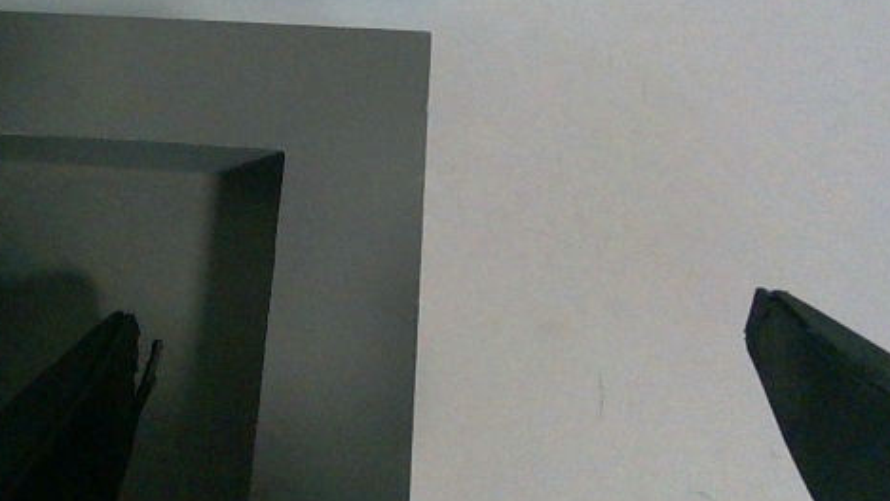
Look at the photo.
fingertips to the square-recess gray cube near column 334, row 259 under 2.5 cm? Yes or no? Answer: yes
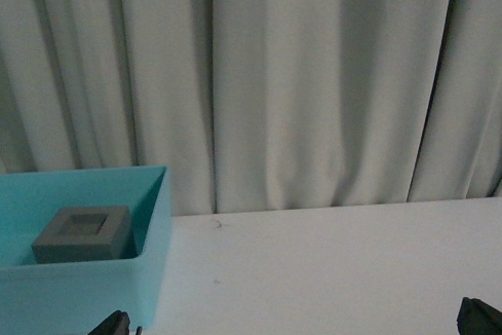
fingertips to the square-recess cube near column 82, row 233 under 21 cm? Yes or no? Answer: no
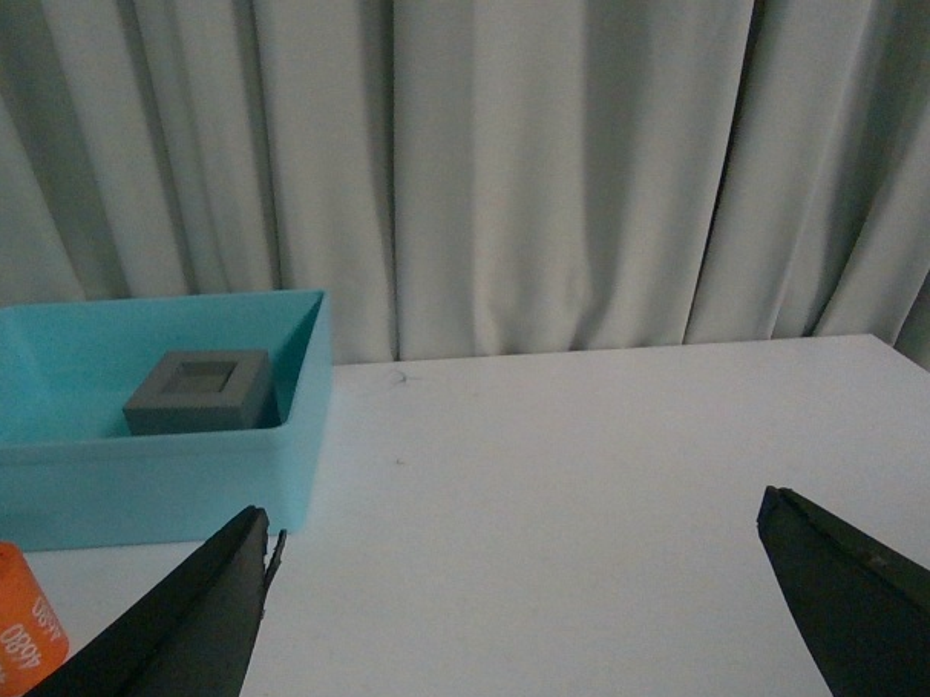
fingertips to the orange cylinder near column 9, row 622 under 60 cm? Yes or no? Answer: yes
